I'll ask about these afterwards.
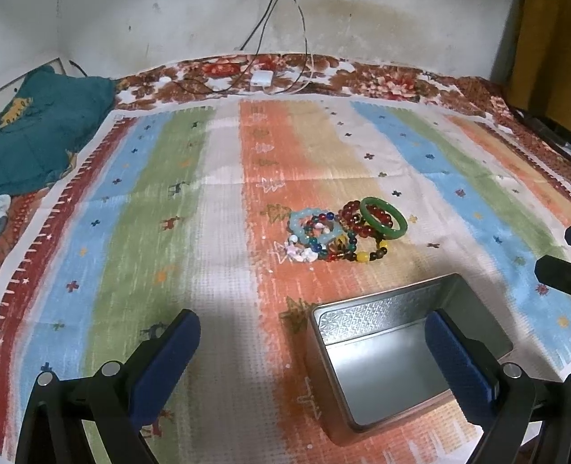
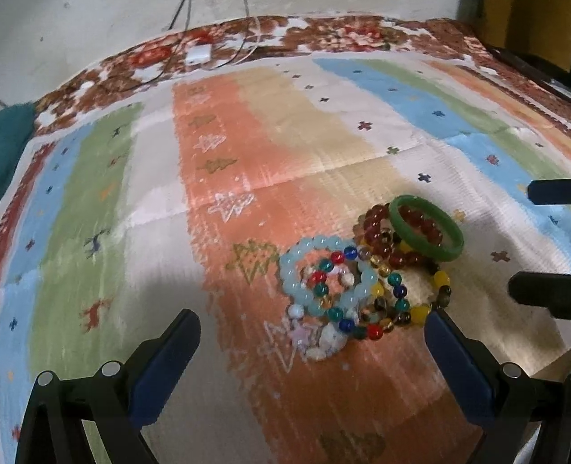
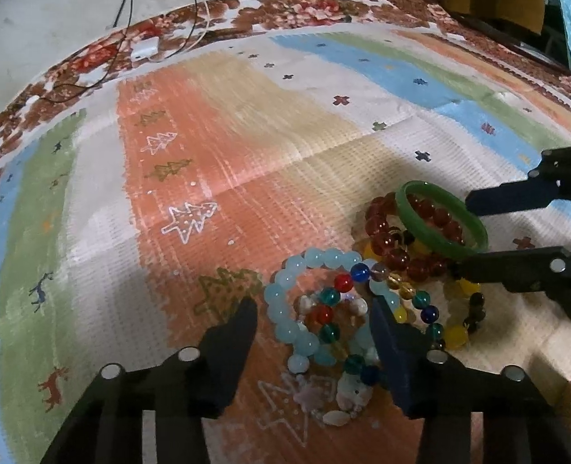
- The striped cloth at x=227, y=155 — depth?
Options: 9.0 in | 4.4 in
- 9.0 in
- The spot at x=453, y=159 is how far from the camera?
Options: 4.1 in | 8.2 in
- 8.2 in
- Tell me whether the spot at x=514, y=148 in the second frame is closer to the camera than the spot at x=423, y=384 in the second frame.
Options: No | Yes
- No
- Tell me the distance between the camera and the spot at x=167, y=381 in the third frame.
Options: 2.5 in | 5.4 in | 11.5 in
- 2.5 in
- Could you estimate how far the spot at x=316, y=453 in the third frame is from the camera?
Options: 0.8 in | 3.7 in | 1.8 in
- 3.7 in
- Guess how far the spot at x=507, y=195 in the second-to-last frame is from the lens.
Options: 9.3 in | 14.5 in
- 9.3 in
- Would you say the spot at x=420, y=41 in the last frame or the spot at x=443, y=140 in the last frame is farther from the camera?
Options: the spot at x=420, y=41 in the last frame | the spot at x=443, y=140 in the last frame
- the spot at x=420, y=41 in the last frame
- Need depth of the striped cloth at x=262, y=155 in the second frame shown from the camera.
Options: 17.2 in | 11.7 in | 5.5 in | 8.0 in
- 11.7 in
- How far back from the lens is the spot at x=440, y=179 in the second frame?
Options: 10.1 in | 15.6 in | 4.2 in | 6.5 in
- 10.1 in
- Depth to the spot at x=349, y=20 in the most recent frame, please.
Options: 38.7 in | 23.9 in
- 23.9 in
